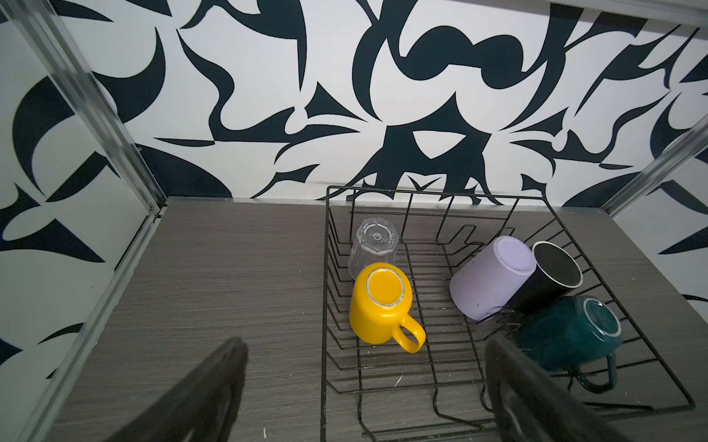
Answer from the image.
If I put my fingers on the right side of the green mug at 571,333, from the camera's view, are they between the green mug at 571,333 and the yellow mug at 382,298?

No

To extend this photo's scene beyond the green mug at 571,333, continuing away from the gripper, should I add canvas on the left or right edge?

Right

